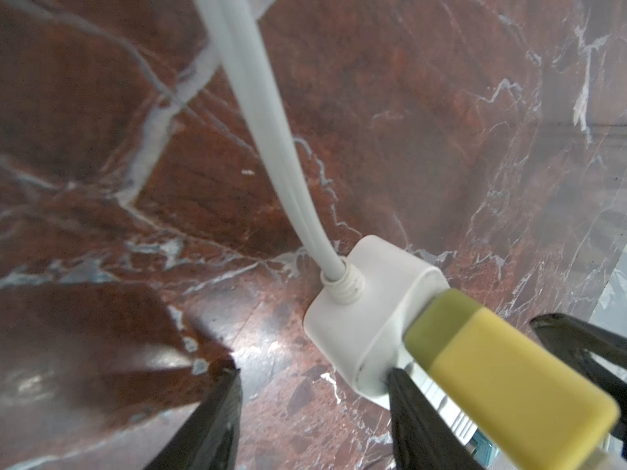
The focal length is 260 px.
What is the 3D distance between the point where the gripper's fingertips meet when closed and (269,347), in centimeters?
2.1

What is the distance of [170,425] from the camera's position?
0.090 meters

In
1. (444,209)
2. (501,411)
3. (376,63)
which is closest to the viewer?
(501,411)

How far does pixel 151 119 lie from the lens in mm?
63

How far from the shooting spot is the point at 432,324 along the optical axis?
0.086 metres

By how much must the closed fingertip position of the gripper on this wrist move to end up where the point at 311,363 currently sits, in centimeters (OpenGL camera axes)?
(-0.1, -0.3, -2.2)

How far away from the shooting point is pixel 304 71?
0.256 feet

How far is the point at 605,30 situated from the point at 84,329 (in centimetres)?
30.7

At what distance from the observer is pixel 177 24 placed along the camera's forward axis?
6.0cm

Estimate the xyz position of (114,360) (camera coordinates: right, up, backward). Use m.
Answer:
(-0.056, -0.033, -0.074)

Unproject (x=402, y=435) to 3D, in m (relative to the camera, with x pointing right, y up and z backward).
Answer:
(0.027, -0.058, -0.081)

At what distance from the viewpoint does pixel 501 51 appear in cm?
12.3

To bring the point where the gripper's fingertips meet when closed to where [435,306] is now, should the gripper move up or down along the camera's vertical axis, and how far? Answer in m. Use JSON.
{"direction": "up", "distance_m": 0.028}

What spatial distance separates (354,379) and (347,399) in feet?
0.226

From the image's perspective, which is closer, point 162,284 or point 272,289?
point 162,284

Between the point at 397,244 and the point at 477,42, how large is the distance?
0.088 meters

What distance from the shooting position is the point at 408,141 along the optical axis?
108 millimetres

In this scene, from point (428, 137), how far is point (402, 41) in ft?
0.123

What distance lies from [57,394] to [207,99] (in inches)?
3.24

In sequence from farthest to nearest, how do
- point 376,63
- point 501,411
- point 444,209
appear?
point 444,209 > point 376,63 > point 501,411

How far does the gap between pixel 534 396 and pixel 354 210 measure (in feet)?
0.238

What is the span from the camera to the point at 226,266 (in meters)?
0.083

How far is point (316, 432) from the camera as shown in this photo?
0.135m

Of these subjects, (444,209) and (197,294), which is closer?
(197,294)

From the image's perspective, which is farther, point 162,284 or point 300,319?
point 300,319

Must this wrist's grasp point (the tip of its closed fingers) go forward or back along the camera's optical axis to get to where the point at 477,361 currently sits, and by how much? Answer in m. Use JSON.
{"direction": "back", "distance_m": 0.020}

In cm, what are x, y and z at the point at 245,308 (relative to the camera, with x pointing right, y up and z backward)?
(-2.4, -2.4, -9.1)
